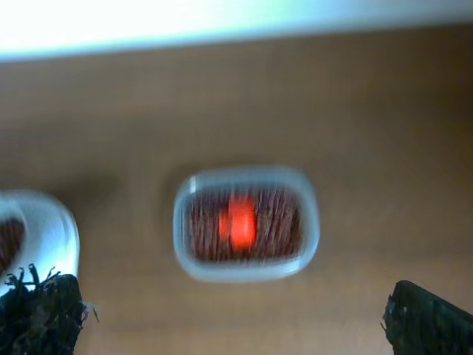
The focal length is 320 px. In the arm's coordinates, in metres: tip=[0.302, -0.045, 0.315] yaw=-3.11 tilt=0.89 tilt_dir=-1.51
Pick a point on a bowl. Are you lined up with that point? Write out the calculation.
Bowl: pixel (244, 177)
Where the gripper would land if lowered straight down: (247, 324)
Offset right in the picture ≈ -0.002 m
Offset up in the picture ≈ 0.162 m
Picture right, in the arm's axes = (cos(yaw), sin(yaw)) = (cos(-3.11), sin(-3.11)) = (-1.000, -0.032)
Picture up, in the arm's axes = (-sin(yaw), cos(yaw)) = (0.032, -1.000)
Move = offset right * picture right + offset up * picture up = -0.002 * (-1.000, -0.032) + 0.162 * (0.032, -1.000) = (0.007, -0.162) m
Target = tip + move = (0.302, -0.045) + (0.007, -0.162) = (0.309, -0.207) m
Length of the move = sqrt(0.007^2 + (-0.162)^2) = 0.162 m
Lined up (within 0.02 m)? 0.162 >= 0.02, so no
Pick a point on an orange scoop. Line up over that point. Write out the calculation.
Orange scoop: pixel (237, 221)
Where the gripper would land if lowered straight down: (247, 324)
Offset right in the picture ≈ -0.011 m
Offset up in the picture ≈ 0.108 m
Picture right, in the arm's axes = (cos(yaw), sin(yaw)) = (cos(-3.11), sin(-3.11)) = (-1.000, -0.032)
Picture up, in the arm's axes = (-sin(yaw), cos(yaw)) = (0.032, -1.000)
Move = offset right * picture right + offset up * picture up = -0.011 * (-1.000, -0.032) + 0.108 * (0.032, -1.000) = (0.014, -0.108) m
Target = tip + move = (0.302, -0.045) + (0.014, -0.108) = (0.316, -0.153) m
Length of the move = sqrt(0.014^2 + (-0.108)^2) = 0.109 m
Lined up to begin with (within 0.02 m)? 0.109 >= 0.02, so no
